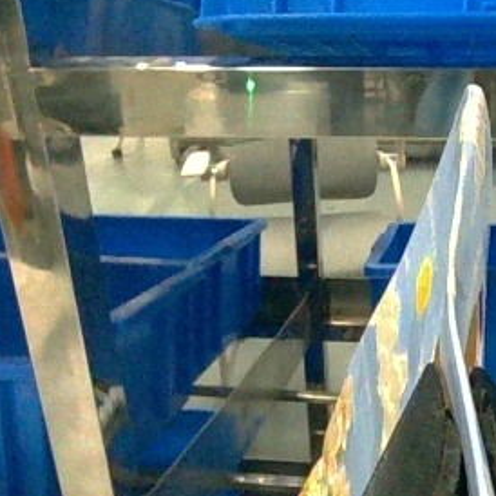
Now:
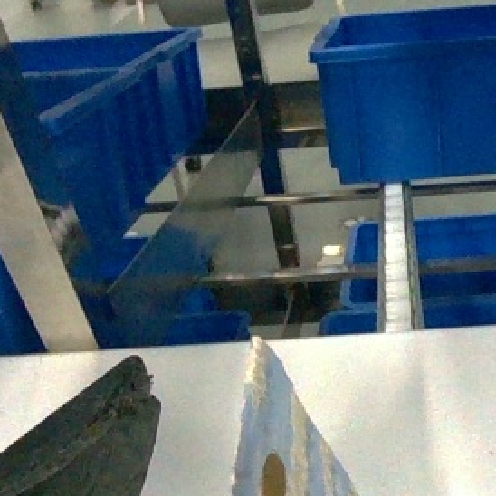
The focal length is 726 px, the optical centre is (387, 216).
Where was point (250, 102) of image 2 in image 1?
[303, 294]
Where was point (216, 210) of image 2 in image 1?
[258, 401]
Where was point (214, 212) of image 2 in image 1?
[256, 402]
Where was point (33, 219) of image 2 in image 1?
[92, 436]
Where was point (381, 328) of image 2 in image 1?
out of view
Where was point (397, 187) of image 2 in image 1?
hidden
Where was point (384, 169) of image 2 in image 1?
hidden
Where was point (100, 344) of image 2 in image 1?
out of view
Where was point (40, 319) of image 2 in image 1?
out of view
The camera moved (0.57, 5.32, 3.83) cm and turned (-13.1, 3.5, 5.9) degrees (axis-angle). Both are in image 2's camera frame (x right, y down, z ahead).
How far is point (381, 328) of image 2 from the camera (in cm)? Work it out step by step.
Same point in image 1: out of view, so can't triangulate
Estimated depth ≈ 60.6 cm
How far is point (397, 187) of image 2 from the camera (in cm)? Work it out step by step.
Same point in image 1: hidden, so can't triangulate
Estimated depth ≈ 87.8 cm
